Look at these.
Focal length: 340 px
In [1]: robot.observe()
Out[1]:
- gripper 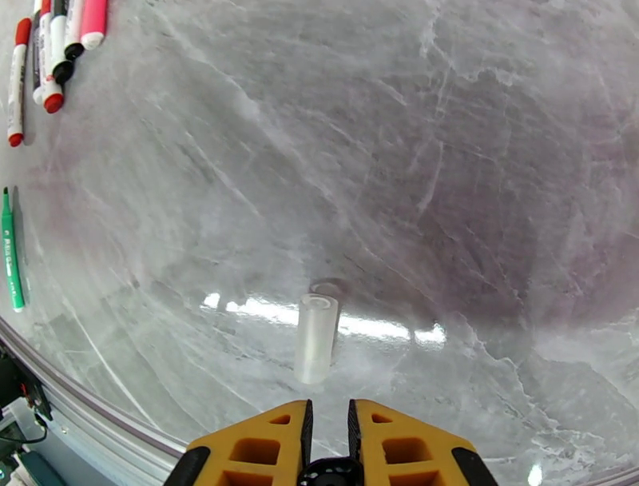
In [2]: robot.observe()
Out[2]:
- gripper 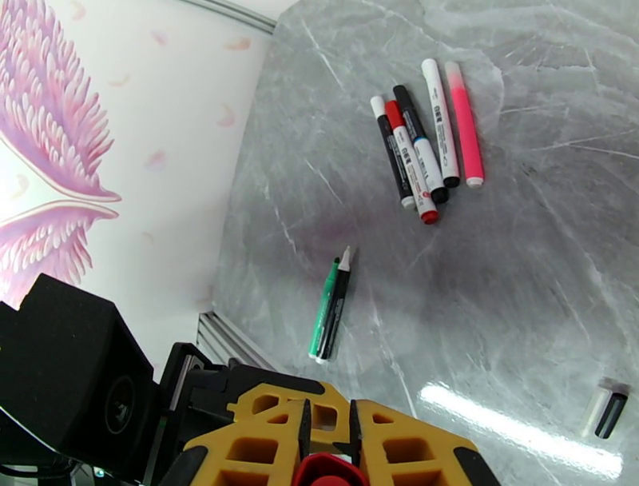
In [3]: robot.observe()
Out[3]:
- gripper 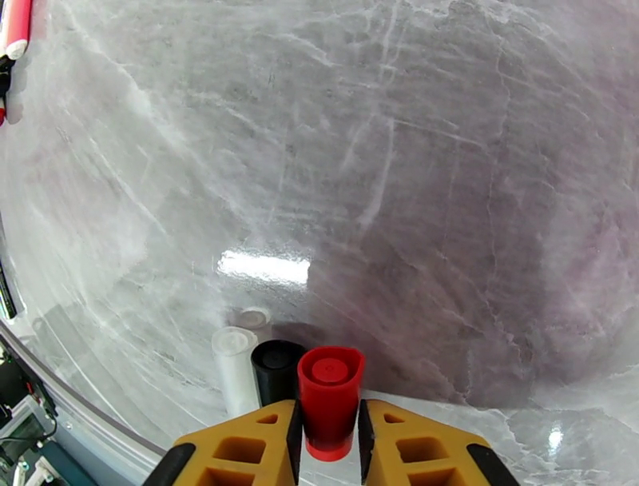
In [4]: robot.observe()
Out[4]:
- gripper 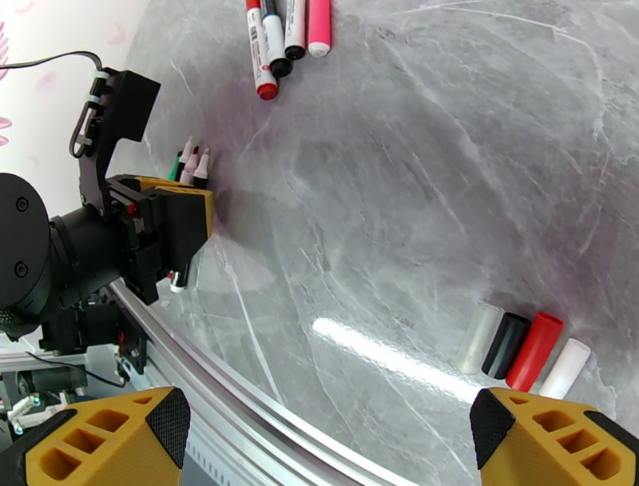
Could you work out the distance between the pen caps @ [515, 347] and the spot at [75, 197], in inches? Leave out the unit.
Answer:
30.3
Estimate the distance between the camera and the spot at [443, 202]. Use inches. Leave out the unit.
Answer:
6.8
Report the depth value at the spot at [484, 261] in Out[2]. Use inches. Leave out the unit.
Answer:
9.9
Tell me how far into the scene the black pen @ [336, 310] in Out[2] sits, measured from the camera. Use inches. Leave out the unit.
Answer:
14.7
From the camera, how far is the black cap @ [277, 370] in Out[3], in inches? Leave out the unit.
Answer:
3.6
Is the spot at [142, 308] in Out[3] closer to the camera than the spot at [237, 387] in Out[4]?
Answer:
yep
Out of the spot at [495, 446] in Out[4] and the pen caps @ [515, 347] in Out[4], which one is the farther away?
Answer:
pen caps @ [515, 347] in Out[4]
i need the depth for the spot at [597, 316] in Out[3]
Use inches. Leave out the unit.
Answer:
2.8
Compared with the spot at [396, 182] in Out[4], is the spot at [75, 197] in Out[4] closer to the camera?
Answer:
nope
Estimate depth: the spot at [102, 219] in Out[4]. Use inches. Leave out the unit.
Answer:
7.2
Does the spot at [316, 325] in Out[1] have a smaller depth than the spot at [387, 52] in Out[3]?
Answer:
nope
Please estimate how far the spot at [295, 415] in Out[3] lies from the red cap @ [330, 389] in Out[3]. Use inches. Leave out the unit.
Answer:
0.5
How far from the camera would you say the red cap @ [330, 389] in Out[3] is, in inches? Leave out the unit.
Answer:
3.1
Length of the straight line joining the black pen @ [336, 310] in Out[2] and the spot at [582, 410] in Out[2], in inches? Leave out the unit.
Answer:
10.9
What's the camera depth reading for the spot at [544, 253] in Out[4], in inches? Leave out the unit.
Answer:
5.5
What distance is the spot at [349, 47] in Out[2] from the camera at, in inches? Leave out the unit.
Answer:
17.0
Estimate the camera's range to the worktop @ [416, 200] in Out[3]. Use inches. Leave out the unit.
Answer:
3.0
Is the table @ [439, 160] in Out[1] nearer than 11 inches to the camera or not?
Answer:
yep
